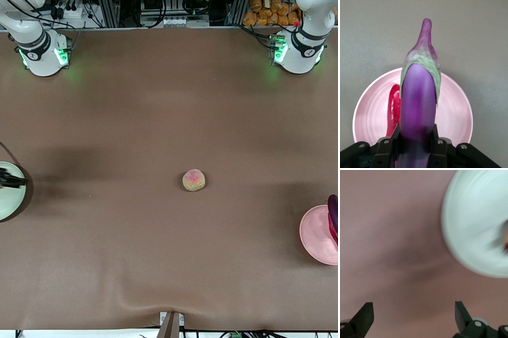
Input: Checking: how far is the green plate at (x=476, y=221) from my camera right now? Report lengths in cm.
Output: 24.4
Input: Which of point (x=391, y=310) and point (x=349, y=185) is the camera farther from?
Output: point (x=391, y=310)
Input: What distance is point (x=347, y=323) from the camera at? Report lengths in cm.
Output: 10.9
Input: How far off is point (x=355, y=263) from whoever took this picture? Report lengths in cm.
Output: 32.2
